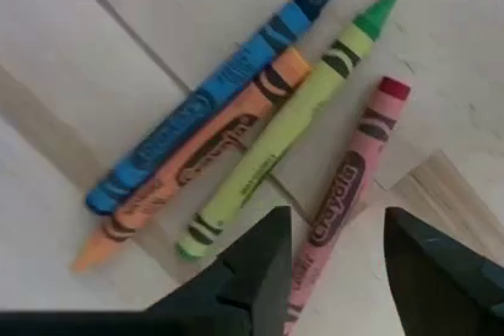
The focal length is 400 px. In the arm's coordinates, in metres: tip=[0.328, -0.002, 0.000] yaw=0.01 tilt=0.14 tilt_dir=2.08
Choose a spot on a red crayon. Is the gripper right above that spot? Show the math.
Red crayon: at (342, 195)
Going straight down, the gripper lands at: (347, 217)
Gap right in the picture ≈ -0.002 m
Gap up in the picture ≈ 0.007 m
Picture right, in the arm's axes = (cos(yaw), sin(yaw)) = (cos(0.01), sin(0.01)) = (1.000, 0.010)
Picture up, in the arm's axes = (-sin(yaw), cos(yaw)) = (-0.010, 1.000)
Move = gap right × picture right + gap up × picture up = -0.002 × (1.000, 0.010) + 0.007 × (-0.010, 1.000) = (-0.002, 0.007) m
New position = tip + move = (0.328, -0.002) + (-0.002, 0.007) = (0.326, 0.005) m
Length of the move = √((-0.002)² + 0.007²) = 0.007 m
Lined up (within 0.02 m)? 0.007 < 0.02, so yes
